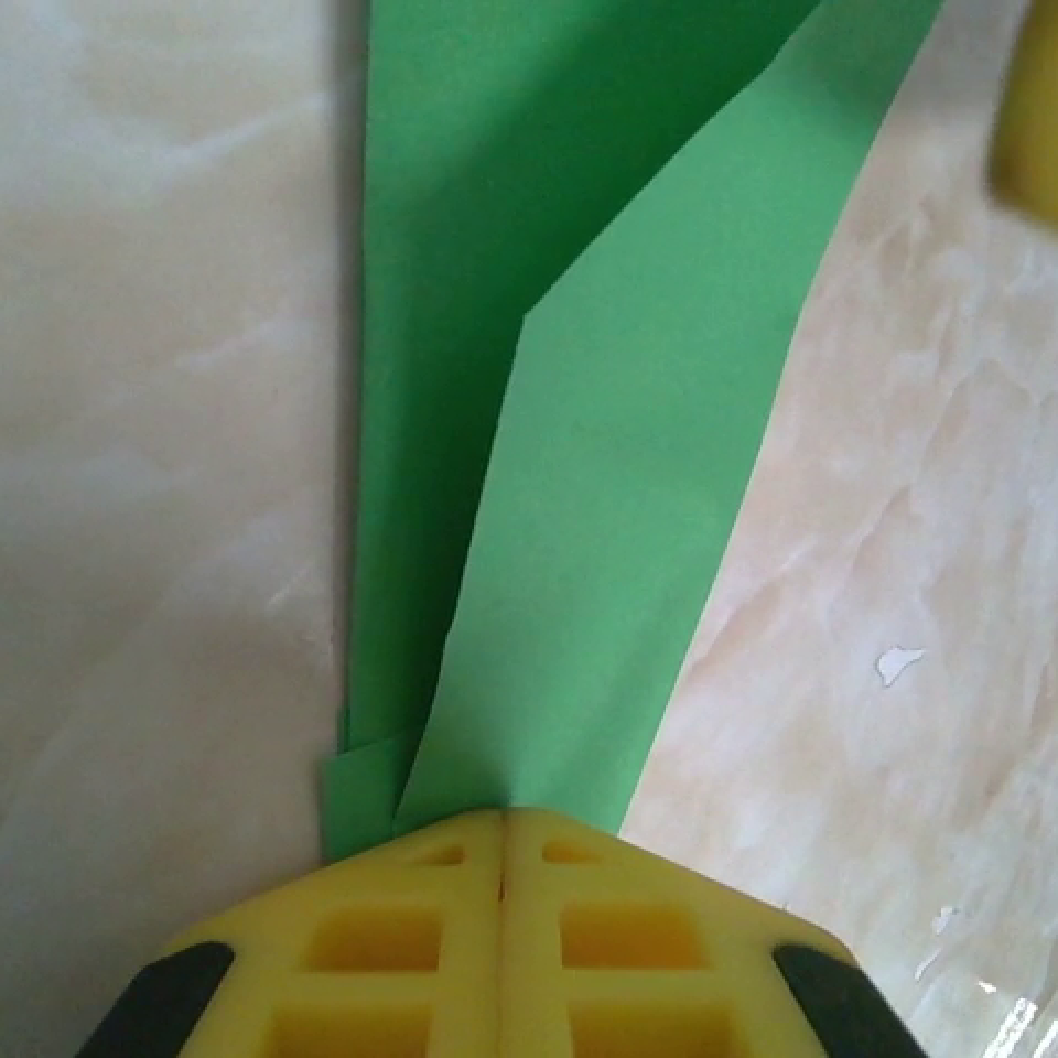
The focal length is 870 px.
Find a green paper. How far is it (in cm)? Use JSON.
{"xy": [651, 353], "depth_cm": 9.1}
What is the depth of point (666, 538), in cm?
9.8
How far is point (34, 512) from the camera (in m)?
0.061
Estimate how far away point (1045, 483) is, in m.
0.178
